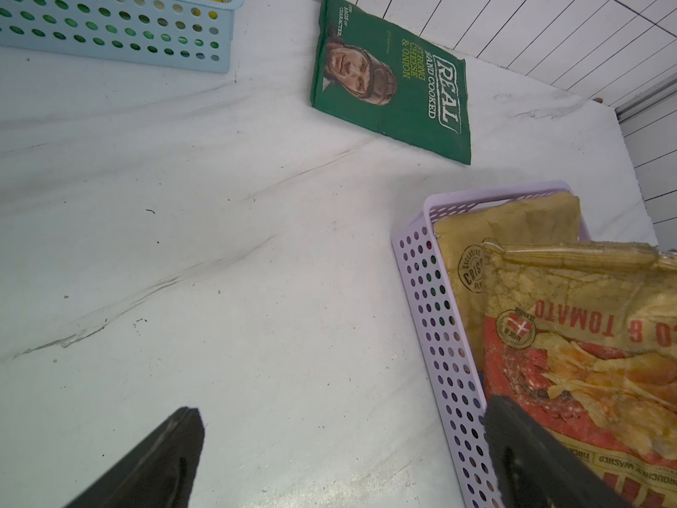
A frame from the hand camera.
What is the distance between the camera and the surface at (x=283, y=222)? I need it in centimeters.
31.1 centimetres
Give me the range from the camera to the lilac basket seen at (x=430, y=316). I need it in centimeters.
31.1 centimetres
